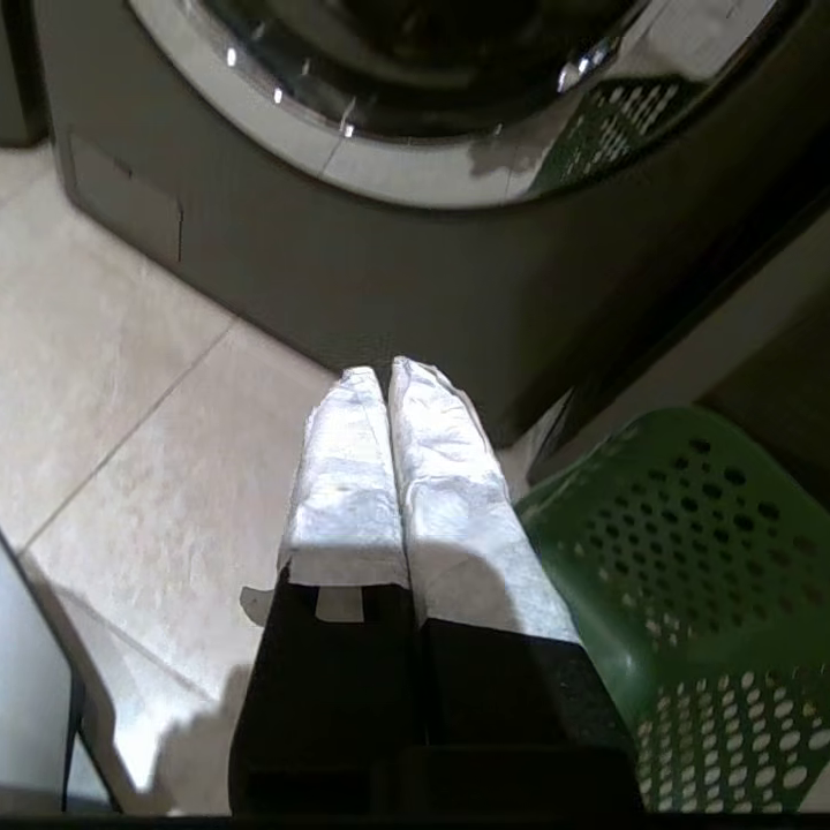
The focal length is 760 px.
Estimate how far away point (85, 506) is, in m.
0.810
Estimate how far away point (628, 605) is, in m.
0.808
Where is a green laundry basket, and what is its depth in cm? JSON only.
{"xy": [738, 606], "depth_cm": 69.9}
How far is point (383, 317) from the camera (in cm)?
79.6
